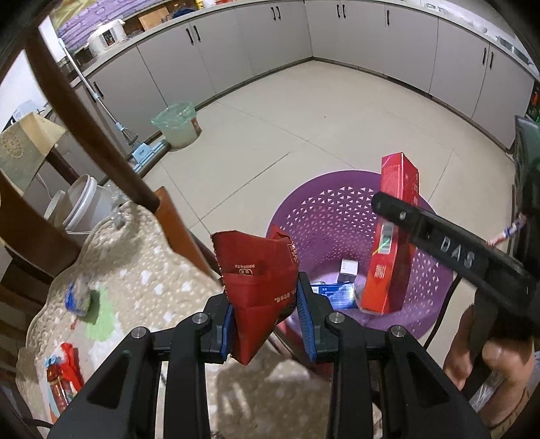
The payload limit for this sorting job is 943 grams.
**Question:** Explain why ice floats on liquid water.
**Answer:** Ice floats because it is less dense than liquid water.

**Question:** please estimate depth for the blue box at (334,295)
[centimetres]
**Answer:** 33.0cm

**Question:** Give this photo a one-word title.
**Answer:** Kitchen

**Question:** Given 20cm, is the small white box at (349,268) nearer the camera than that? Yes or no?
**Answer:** no

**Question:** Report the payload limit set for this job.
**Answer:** 943 grams

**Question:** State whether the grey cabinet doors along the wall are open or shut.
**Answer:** shut

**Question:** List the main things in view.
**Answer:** tub, table, wrapper, boxes, cabinets, bin

